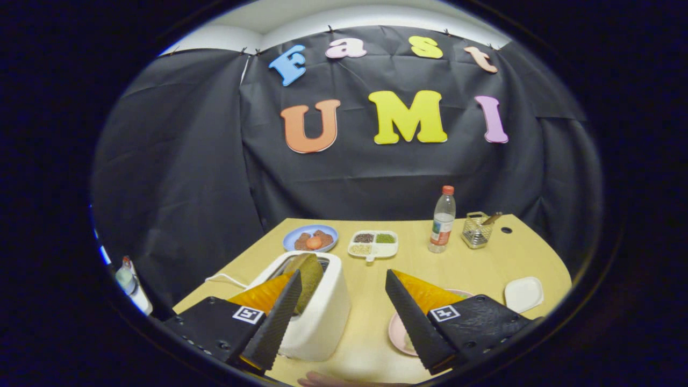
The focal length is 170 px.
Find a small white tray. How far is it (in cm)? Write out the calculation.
Position in the image: (383, 250)
Edge pixels: (348, 246), (398, 246)
Size in the image = 398 - 348 = 50 px
Physical size ~ 15.8 cm
Depth = focal length * physical size / size in the image = 170 * 15.8 / 50 = 53.7 cm
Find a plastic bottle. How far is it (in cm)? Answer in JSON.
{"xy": [445, 208], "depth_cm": 42.2}
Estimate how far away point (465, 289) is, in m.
0.28
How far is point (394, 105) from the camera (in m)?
0.69
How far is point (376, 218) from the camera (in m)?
0.85
